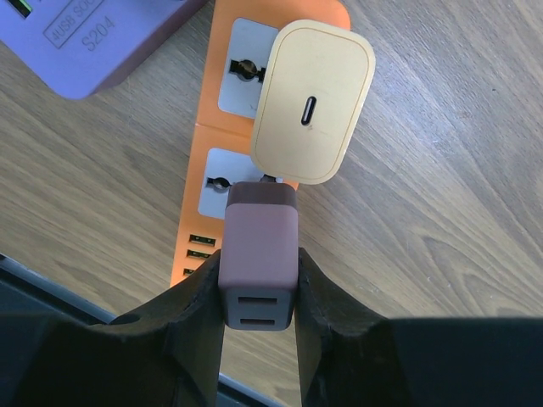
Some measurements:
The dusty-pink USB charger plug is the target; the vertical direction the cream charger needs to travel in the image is down.
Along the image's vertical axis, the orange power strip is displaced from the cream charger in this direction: down.
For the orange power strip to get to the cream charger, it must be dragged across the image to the right.
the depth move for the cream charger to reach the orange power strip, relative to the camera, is farther
